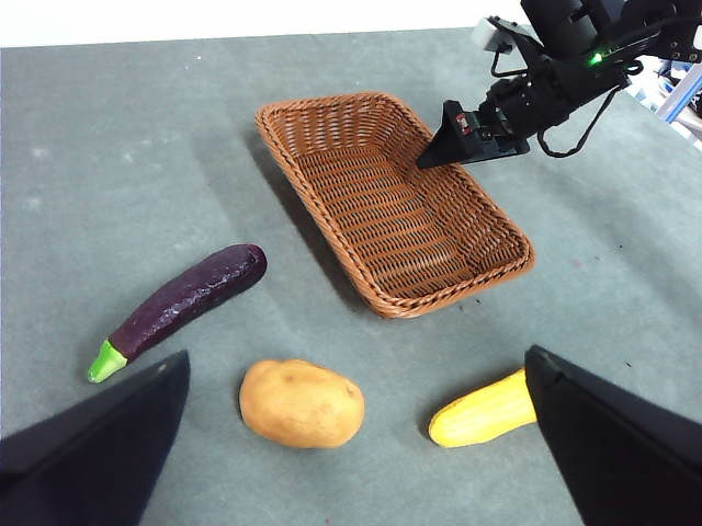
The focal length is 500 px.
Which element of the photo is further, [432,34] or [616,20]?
[432,34]

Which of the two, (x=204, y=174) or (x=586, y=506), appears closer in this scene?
(x=586, y=506)

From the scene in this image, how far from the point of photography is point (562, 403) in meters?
0.112

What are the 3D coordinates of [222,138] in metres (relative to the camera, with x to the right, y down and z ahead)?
(-0.161, -0.148, 0.587)

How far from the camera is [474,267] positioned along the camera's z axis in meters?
0.536

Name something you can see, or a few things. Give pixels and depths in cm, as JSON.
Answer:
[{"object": "brown potato", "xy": [302, 404], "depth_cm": 34.7}, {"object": "yellow corn cob", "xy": [483, 411], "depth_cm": 39.9}, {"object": "empty wicker basket", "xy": [443, 300], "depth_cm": 42.9}, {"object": "purple eggplant", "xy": [188, 297], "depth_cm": 40.4}]

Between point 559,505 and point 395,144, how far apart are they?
42.0cm

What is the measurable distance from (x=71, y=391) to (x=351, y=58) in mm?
614

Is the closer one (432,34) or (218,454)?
(218,454)

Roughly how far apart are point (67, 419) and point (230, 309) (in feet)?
1.176

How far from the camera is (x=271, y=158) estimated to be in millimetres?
586

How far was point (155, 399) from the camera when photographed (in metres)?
0.110

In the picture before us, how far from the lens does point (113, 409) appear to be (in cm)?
9.6

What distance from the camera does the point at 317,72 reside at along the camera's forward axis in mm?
727

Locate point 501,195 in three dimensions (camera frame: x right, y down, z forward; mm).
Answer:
(185, -89, 646)

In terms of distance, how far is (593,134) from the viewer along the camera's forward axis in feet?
2.654

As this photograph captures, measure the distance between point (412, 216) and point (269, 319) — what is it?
216 millimetres

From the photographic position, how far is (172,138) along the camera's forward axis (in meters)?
0.566
